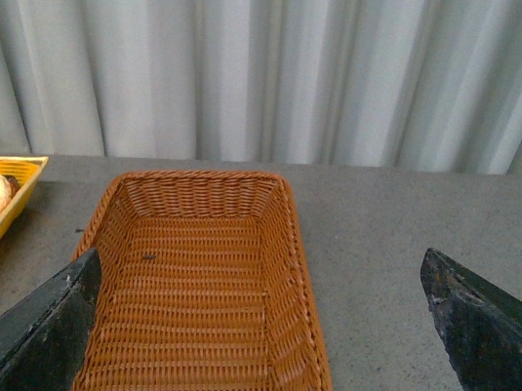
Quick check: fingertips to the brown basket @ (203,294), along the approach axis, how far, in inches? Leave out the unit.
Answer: 9.1
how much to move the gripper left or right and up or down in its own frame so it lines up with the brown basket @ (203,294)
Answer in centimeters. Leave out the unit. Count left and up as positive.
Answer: 3.0, -26.8
